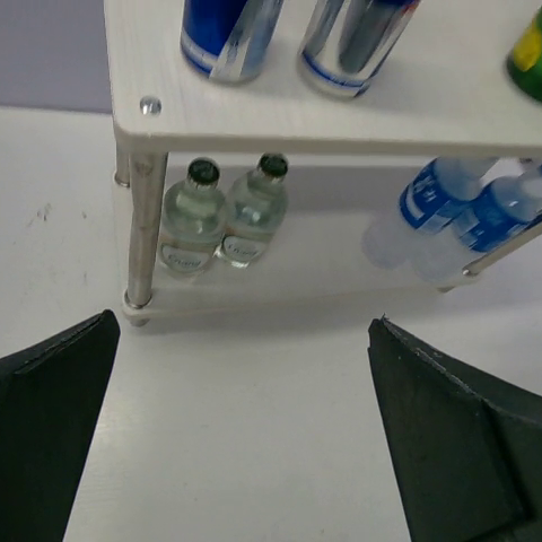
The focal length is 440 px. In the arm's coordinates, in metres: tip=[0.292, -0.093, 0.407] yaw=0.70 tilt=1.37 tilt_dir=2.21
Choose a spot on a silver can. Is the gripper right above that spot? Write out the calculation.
Silver can: at (352, 34)
Going straight down, the gripper lands at: (156, 448)
Gap right in the image ≈ 0.059 m
Gap up in the image ≈ 0.180 m
Image right, in the arm's axes = (cos(yaw), sin(yaw)) = (cos(0.70), sin(0.70)) = (0.765, 0.644)
Image up, in the arm's axes = (-sin(yaw), cos(yaw)) = (-0.644, 0.765)
Move = gap right · image right + gap up · image up = 0.059 · (0.765, 0.644) + 0.180 · (-0.644, 0.765) = (-0.071, 0.176) m
Target = tip + move = (0.292, -0.093) + (-0.071, 0.176) = (0.221, 0.083) m
Length of the move = √((-0.071)² + 0.176²) = 0.190 m
Lined up (within 0.02 m)? 0.190 ≥ 0.02, so no
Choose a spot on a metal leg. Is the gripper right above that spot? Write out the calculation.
Metal leg: at (146, 166)
Going straight down, the gripper lands at: (156, 448)
Gap right in the image ≈ -0.044 m
Gap up in the image ≈ 0.130 m
Image right, in the arm's axes = (cos(yaw), sin(yaw)) = (cos(0.70), sin(0.70)) = (0.765, 0.644)
Image up, in the arm's axes = (-sin(yaw), cos(yaw)) = (-0.644, 0.765)
Move = gap right · image right + gap up · image up = -0.044 · (0.765, 0.644) + 0.130 · (-0.644, 0.765) = (-0.117, 0.071) m
Target = tip + move = (0.292, -0.093) + (-0.117, 0.071) = (0.175, -0.022) m
Length of the move = √((-0.117)² + 0.071²) = 0.137 m
Lined up (within 0.02 m)? 0.137 ≥ 0.02, so no
